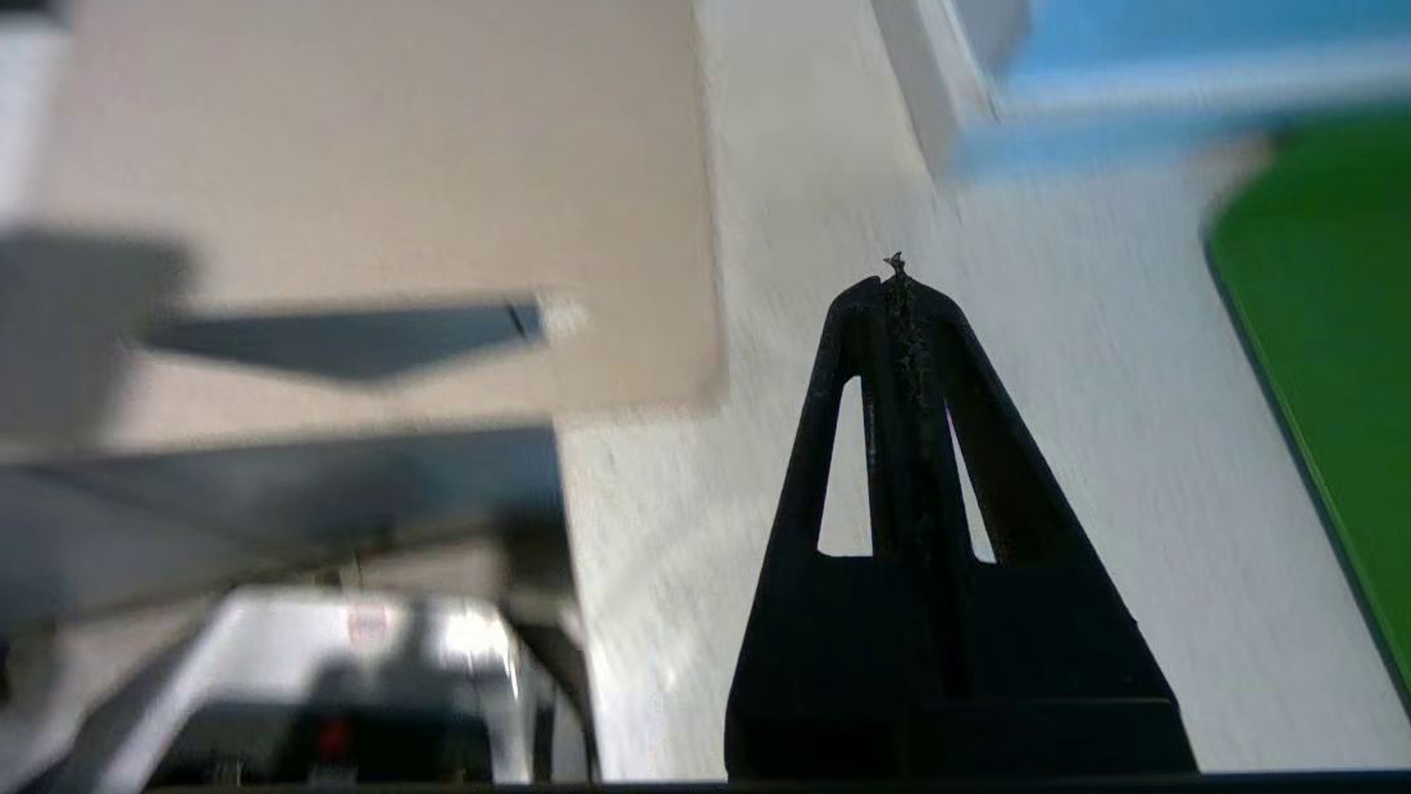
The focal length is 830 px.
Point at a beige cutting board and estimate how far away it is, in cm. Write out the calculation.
Position in the image: (381, 112)
Edges: (44, 161), (701, 129)
Size in the image = √((701 − 44)² + (161 − 129)²) = 658 px
Actual size ≈ 25.3 cm
Distance = focal length × actual size / size in the image = 830 × 25.3 / 658 = 31.9 cm
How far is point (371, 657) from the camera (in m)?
0.842
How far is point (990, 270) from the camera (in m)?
0.355
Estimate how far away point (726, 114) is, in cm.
36.7
